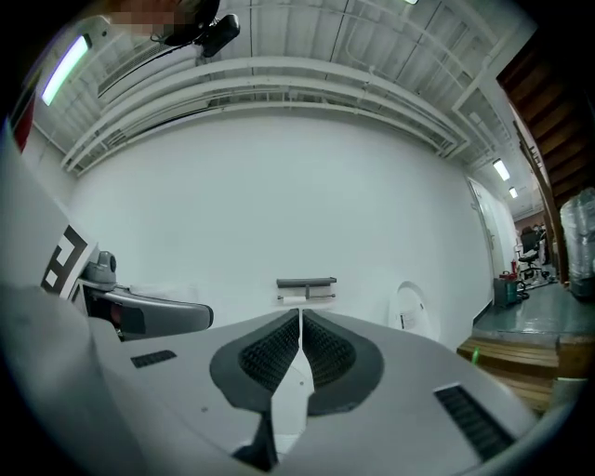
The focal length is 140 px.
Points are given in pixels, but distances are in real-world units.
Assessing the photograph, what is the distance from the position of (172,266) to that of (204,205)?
434mm

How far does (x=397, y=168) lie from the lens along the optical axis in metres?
1.081

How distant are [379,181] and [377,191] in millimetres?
118

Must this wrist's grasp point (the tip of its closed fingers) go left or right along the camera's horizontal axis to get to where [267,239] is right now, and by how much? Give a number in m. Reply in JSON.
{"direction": "left", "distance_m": 0.178}

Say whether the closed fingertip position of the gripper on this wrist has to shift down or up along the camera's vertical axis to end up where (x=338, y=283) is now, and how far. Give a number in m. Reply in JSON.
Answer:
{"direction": "down", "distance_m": 0.193}

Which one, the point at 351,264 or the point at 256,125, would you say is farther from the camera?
the point at 256,125

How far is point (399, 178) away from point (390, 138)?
2.088 ft

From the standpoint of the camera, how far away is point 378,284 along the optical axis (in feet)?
2.576

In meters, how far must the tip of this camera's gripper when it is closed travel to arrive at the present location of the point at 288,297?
0.577

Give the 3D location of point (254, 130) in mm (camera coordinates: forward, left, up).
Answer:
(1002, 395, 949)

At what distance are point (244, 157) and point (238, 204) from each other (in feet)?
1.341

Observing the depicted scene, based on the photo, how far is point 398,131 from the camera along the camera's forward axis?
50.74 inches

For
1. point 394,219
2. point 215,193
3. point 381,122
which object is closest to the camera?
point 215,193

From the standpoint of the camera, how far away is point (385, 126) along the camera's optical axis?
1.269m

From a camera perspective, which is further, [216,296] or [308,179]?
[308,179]

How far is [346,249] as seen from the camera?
0.818m

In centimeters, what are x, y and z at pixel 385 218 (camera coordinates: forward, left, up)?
(91.0, -61.5, 15.1)

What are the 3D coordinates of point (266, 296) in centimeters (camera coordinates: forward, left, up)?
(70.5, 17.8, -30.0)

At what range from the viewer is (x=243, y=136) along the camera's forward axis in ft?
3.193

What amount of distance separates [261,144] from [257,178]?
35.7cm

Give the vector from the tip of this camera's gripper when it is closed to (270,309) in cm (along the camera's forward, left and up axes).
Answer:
(58.4, 15.1, -31.5)

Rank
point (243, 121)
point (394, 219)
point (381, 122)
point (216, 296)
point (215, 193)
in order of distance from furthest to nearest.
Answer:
point (381, 122)
point (243, 121)
point (394, 219)
point (215, 193)
point (216, 296)

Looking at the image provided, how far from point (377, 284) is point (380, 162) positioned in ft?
3.447

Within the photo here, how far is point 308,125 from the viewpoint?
1084 mm

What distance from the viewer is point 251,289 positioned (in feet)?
2.314

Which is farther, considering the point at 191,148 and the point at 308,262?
the point at 191,148

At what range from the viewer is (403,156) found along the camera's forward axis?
1.152m
